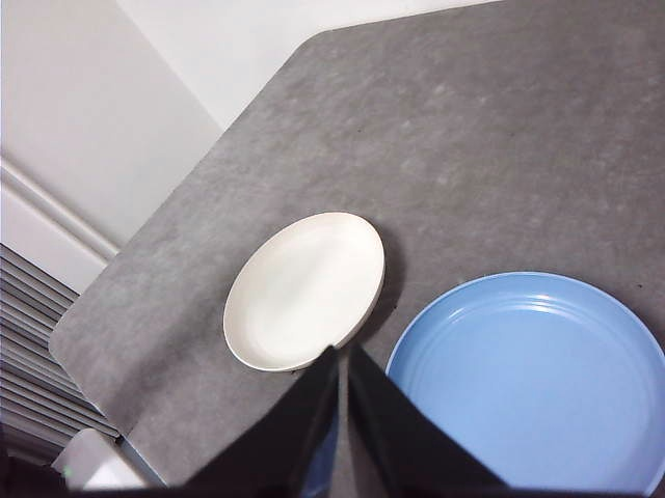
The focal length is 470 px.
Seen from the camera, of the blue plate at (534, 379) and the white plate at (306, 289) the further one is the white plate.
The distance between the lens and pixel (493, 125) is fifty-five centimetres.
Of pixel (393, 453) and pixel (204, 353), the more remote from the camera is pixel (204, 353).
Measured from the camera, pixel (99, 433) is fifty-six centimetres away.
